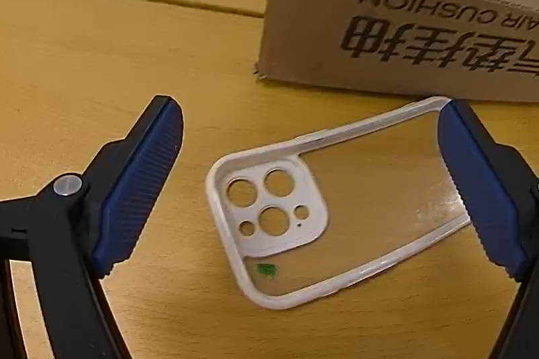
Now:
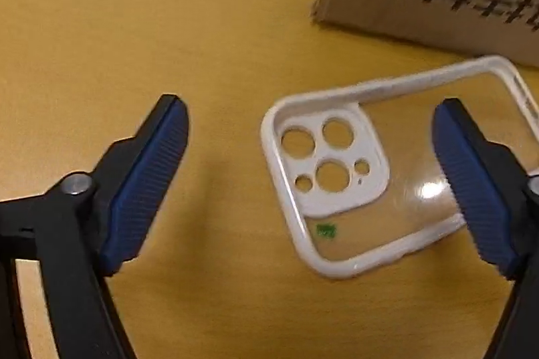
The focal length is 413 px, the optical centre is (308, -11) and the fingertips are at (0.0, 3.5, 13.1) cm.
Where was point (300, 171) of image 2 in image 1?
[244, 218]
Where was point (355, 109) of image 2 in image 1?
[295, 160]
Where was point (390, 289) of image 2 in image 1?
[330, 319]
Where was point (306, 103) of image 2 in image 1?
[247, 158]
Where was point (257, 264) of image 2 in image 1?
[207, 298]
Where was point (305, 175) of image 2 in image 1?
[249, 221]
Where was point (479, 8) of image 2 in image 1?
[409, 57]
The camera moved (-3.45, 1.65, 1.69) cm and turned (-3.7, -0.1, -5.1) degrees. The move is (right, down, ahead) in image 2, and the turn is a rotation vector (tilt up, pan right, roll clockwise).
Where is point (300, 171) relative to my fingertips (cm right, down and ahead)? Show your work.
Same point in image 1: (244, 218)
Lens distortion: too large to triangulate
Depth ≈ 15.4 cm
Right of the camera ≈ -0.3 cm
Down from the camera ≈ 7.3 cm
From the fingertips = (right, down, depth) - fingertips = (-0.3, 7.3, 15.4) - (0.0, 3.5, 13.1) = (-0.3, 3.8, 2.3) cm
Is that point where the fingertips would close? no
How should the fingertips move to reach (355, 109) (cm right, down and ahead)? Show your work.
Same point in image 1: (295, 160)
Lens distortion: small
Corrected for the turn = (295, 160) rotated by (3.7, 0.1, 5.1) degrees = (282, 128)
Disparity in x = 282 - 355 = -73 px
Pixels from centre = 282 - 308 = -26 px
Depth = (focal length × move right - pixels from centre × move ahead) / disparity = (413 × (-3.45) - (-26) × 1.69) / (-73) = (-1424.85 - (-43.94)) / (-73) = -1380.91 / (-73) = 18.9 cm
Right of the camera ≈ 2.2 cm
Down from the camera ≈ 5.7 cm
From the fingertips = (right, down, depth) - fingertips = (2.2, 5.7, 18.9) - (0.0, 3.5, 13.1) = (2.2, 2.2, 5.8) cm
Is that point where the fingertips would close? no
